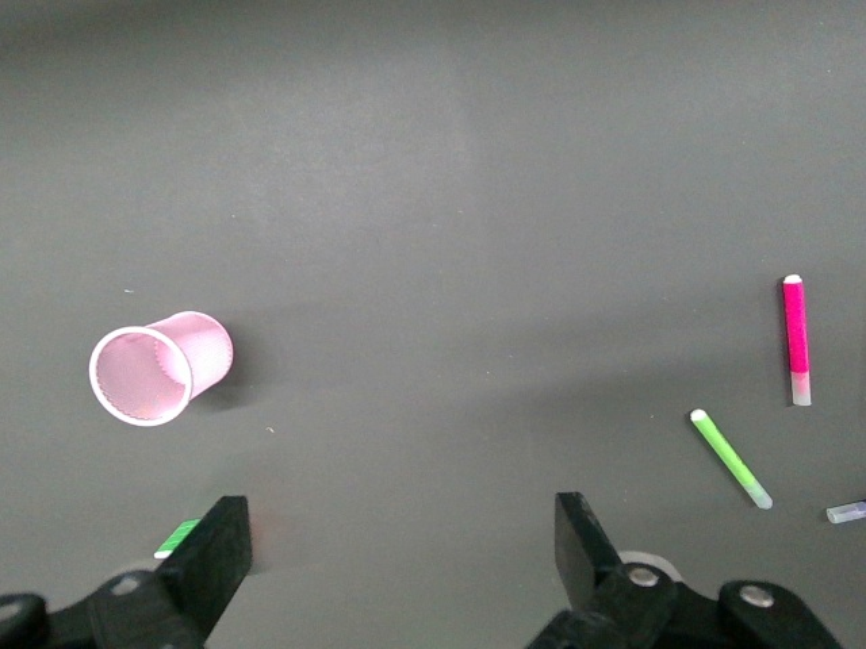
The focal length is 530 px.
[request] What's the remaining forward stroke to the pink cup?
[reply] 33.6 centimeters
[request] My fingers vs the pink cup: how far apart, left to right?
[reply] 26.6 centimeters left
